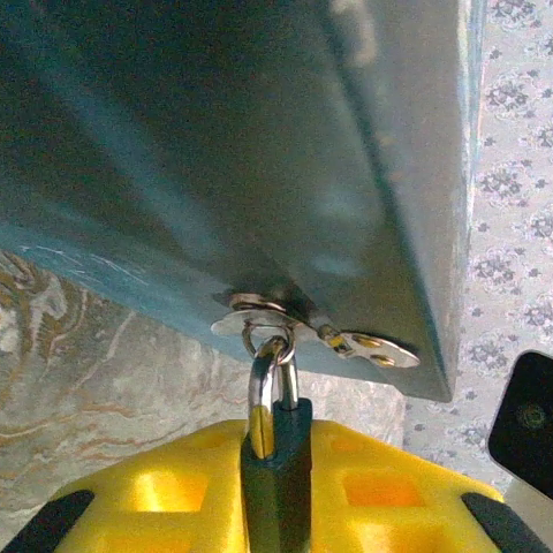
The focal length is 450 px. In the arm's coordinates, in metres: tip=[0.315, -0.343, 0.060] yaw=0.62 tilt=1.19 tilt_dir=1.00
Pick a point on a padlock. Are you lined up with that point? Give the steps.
Padlock: at (275, 449)
Where the gripper would land if lowered vertically: (111, 413)
Offset right in the image ~ -0.012 m, after correcting for the viewing angle (in raw pixels, the point is right of the landing spot)
Offset up in the image ~ 0.006 m, after correcting for the viewing angle (in raw pixels, the point is below the landing spot)
Image right, in the arm's axes = (cos(yaw), sin(yaw)) = (cos(0.62), sin(0.62)) = (0.814, 0.581)
Image up, in the arm's axes = (-sin(yaw), cos(yaw)) = (-0.581, 0.814)
Move = offset right * image right + offset up * image up = -0.012 * (0.814, 0.581) + 0.006 * (-0.581, 0.814) = (-0.013, -0.002) m
Target = tip + move = (0.315, -0.343) + (-0.013, -0.002) = (0.302, -0.345) m
Length of the move = sqrt((-0.013)**2 + (-0.002)**2) = 0.013 m
Lined up (within 0.02 m)? 0.013 < 0.02, so yes
